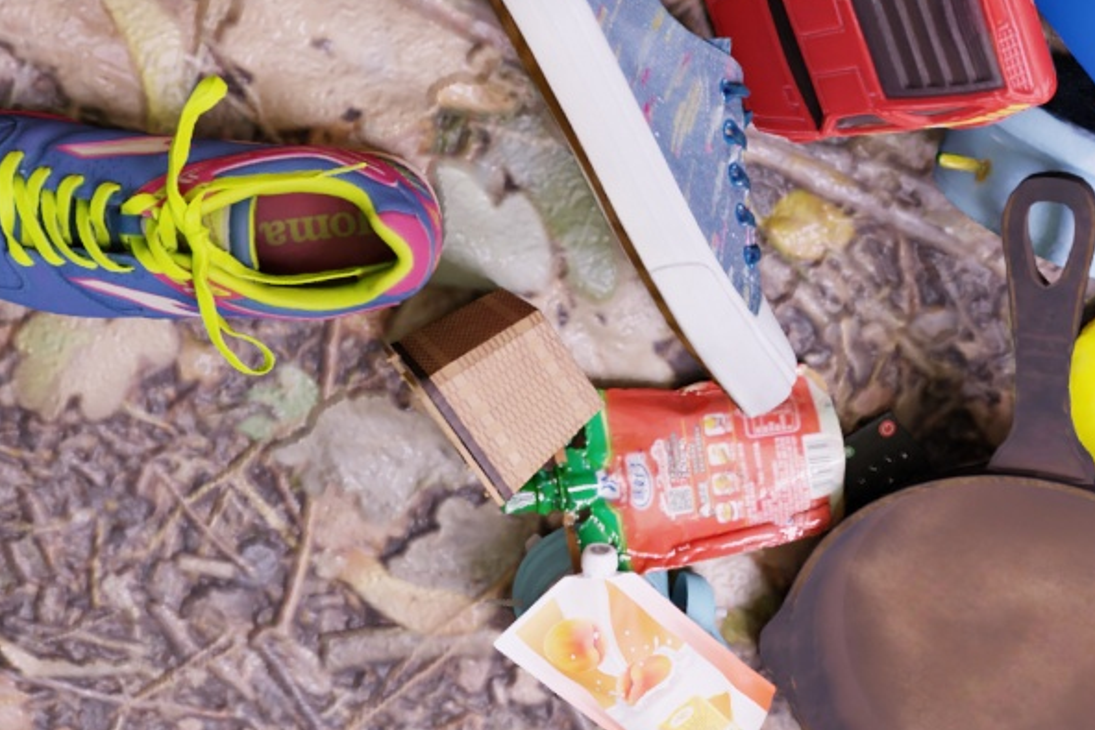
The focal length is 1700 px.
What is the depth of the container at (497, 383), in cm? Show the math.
Edge pixels: (436, 316), (550, 462)
True span ≈ 7.8 cm
Span in pixels = sqrt((550 - 436)^2 + (462 - 316)^2) = 185 px
Depth = focal length * true span / span in pixels = 1700 * 7.8 / 185 = 71.7 cm
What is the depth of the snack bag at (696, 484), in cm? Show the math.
Edge pixels: (504, 506), (845, 475)
True span ≈ 15.3 cm
Span in pixels = sqrt((845 - 504)^2 + (506 - 475)^2) = 342 px
Depth = focal length * true span / span in pixels = 1700 * 15.3 / 342 = 76.1 cm
